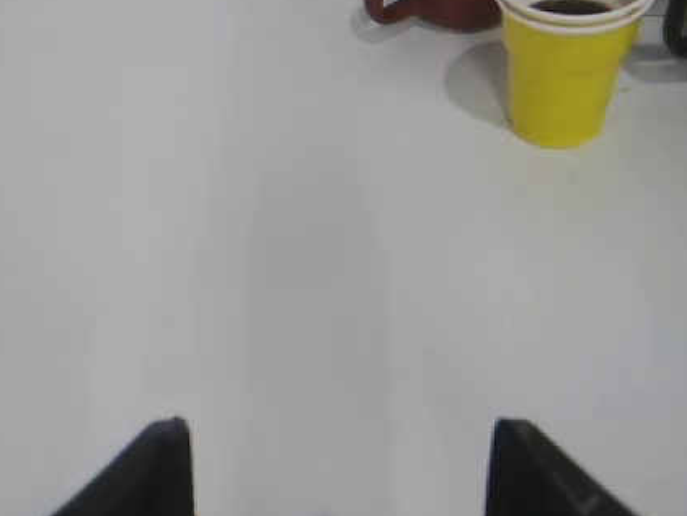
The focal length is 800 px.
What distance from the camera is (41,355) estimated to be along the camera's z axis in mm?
351

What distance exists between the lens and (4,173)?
17.15 inches

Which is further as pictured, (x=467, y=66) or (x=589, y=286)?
(x=467, y=66)

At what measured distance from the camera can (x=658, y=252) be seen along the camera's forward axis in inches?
14.20

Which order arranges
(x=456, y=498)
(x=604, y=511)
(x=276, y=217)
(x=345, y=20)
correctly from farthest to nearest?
(x=345, y=20) → (x=276, y=217) → (x=456, y=498) → (x=604, y=511)

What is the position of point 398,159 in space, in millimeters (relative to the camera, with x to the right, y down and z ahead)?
(29, -51, 416)

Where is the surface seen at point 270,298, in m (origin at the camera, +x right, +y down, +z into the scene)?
(-0.033, 0.018, 0.362)

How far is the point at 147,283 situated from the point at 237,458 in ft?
0.344

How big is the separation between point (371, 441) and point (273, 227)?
126 millimetres

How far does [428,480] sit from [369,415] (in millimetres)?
35

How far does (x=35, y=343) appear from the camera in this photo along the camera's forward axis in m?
0.356

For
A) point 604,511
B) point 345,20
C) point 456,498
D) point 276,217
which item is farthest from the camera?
point 345,20

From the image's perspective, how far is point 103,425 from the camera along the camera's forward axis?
325 millimetres

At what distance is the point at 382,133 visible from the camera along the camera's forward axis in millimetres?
431

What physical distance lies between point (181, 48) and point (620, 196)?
0.279 meters

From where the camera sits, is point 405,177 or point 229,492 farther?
point 405,177

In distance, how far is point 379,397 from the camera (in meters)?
0.323

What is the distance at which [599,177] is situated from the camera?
39.5cm

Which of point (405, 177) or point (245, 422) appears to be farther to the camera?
point (405, 177)

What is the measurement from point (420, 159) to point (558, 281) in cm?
10.2

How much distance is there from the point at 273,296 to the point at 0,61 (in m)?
0.277

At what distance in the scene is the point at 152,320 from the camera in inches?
14.14

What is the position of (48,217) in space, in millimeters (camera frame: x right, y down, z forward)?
(-152, -21, 409)
